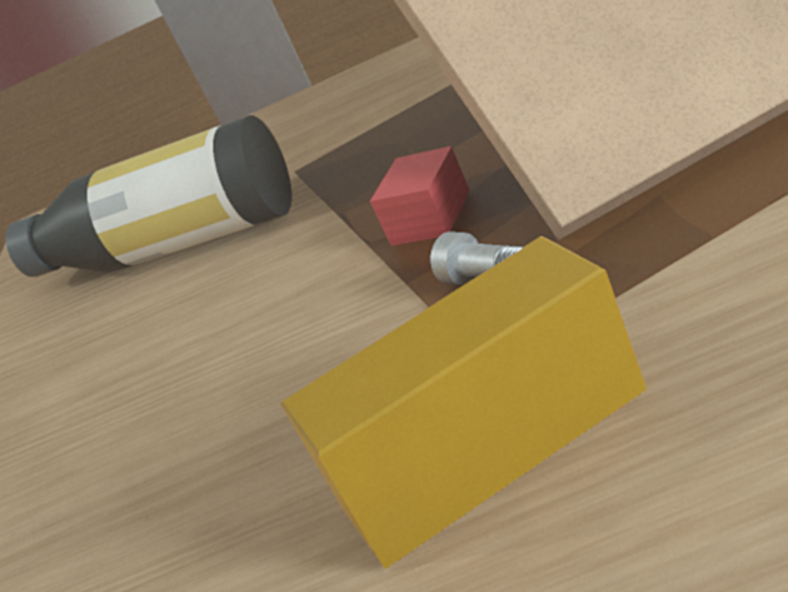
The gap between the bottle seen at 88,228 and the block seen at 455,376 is 0.196 meters.
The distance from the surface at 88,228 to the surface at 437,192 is 0.182 meters.
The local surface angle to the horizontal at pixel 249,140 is 90 deg.
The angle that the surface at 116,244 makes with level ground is 82 deg.
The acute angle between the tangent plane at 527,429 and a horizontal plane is 90 deg.
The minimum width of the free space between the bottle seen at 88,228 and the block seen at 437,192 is 0.070 meters.
